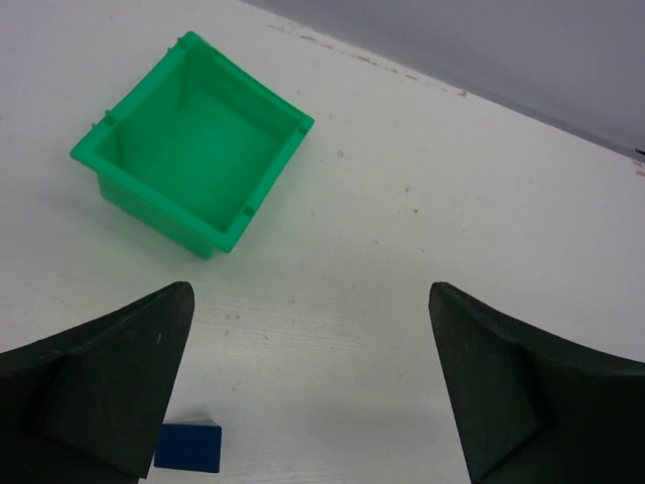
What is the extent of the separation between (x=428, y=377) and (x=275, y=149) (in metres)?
0.281

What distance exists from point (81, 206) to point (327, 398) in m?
0.264

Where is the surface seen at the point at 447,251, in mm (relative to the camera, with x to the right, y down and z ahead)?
(140, 8, 461)

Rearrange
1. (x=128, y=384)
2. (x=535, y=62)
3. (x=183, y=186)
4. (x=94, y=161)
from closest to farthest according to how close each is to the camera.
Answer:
(x=128, y=384), (x=94, y=161), (x=183, y=186), (x=535, y=62)

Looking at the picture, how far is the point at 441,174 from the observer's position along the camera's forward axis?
495 millimetres

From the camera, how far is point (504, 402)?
0.089 metres

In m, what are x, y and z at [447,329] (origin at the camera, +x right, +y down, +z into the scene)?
(0.039, 0.028, 0.130)

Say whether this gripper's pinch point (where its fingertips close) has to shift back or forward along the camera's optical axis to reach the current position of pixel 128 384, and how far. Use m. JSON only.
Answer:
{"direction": "back", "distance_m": 0.047}

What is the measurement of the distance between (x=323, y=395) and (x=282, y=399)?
0.037 meters

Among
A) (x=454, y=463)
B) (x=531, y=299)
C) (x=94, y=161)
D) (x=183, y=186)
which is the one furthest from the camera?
(x=531, y=299)

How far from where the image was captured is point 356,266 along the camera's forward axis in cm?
40.3

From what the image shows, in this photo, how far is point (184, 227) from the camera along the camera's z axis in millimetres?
274

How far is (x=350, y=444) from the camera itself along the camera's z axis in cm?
34.7

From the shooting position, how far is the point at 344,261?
400 mm

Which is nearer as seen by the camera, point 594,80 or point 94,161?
point 94,161

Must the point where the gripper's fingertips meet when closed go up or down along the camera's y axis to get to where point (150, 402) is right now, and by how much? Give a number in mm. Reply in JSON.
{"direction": "down", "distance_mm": 22}

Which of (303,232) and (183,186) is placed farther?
(303,232)

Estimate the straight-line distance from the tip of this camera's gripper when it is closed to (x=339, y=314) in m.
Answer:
0.237

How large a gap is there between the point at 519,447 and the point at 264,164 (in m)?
0.349

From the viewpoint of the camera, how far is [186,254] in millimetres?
340

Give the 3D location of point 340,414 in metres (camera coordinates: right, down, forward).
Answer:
(0.010, 0.152, 0.352)

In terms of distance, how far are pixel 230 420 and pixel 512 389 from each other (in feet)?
0.923

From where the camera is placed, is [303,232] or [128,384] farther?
[303,232]

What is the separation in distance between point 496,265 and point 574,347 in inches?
17.00

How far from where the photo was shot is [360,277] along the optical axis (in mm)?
402

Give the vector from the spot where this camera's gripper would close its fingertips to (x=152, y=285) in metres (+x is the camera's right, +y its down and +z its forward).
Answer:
(-0.137, 0.009, 0.173)

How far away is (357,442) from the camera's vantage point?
0.351 meters
